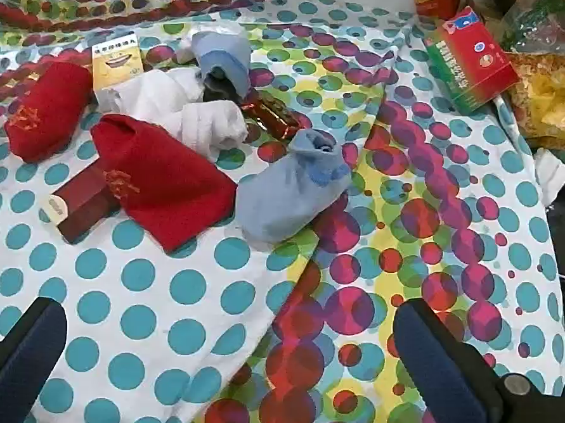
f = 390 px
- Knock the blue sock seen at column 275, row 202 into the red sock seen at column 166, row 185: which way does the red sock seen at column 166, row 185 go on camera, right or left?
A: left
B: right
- A: left
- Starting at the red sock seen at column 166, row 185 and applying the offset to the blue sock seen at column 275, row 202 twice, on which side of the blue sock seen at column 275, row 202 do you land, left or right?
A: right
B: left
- A: right
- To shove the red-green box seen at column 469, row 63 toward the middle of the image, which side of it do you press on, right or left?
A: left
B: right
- B: right
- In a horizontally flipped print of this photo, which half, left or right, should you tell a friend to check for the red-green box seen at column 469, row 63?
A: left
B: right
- A: left
